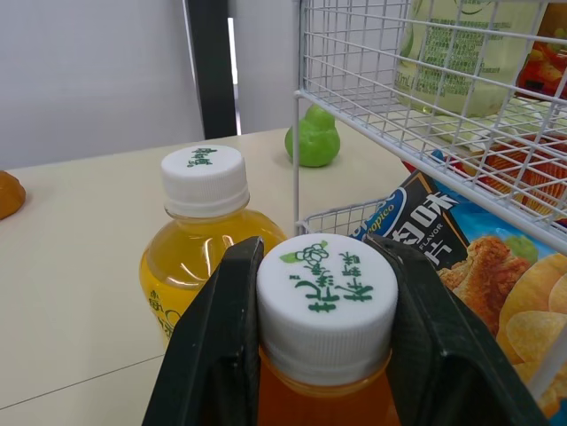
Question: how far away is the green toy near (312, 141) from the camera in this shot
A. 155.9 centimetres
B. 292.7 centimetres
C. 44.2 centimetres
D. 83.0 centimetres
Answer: C.

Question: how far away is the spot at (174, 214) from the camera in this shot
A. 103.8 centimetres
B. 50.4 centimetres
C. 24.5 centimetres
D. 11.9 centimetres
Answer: D.

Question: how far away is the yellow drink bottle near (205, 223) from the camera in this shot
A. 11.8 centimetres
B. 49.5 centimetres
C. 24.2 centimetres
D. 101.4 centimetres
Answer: A.

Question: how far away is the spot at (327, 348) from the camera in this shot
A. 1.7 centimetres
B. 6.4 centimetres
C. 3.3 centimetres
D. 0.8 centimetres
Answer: B.

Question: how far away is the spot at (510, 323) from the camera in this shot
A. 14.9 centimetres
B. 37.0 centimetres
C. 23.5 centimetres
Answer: A.

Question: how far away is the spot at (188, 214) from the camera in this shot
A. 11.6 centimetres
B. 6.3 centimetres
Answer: A.

